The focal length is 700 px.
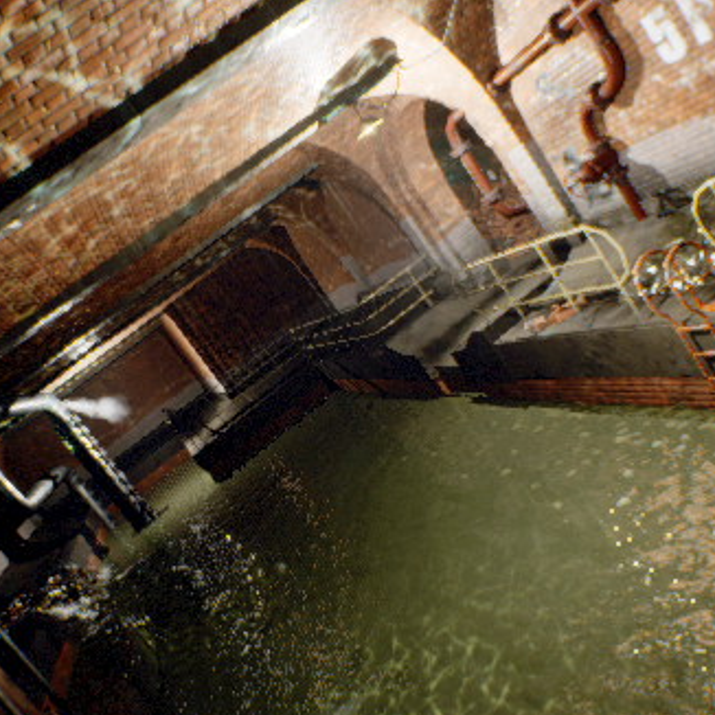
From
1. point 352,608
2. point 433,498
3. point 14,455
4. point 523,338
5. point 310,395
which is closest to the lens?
point 523,338

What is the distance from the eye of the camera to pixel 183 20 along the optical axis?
4.71 m

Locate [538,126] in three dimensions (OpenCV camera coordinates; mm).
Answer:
(2658, -3429, 11299)

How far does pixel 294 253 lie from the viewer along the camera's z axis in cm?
2524

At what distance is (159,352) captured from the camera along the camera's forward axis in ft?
110

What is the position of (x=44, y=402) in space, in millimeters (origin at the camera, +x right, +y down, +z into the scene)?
(-9880, 1457, 21124)

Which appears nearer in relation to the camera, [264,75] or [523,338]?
[264,75]

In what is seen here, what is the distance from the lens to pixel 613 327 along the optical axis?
28.9 feet

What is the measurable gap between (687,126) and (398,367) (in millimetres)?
8142

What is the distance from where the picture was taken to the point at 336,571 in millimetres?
20868

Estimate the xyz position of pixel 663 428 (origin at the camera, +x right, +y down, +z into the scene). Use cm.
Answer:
(380, 95, 928)

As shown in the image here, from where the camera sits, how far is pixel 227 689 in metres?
17.8

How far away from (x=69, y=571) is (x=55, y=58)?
1740 centimetres

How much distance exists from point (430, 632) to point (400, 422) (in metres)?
5.92

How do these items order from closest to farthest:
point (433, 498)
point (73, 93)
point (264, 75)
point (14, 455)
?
point (73, 93), point (264, 75), point (433, 498), point (14, 455)

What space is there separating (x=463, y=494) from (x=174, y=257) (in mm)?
9242

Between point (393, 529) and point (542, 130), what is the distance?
12.8m

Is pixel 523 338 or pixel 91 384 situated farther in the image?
pixel 91 384

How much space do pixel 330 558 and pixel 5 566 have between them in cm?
1053

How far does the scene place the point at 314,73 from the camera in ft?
31.1

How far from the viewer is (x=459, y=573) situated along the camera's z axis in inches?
640

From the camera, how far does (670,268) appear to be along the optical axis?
28.6 feet

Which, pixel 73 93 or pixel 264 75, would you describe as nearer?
pixel 73 93
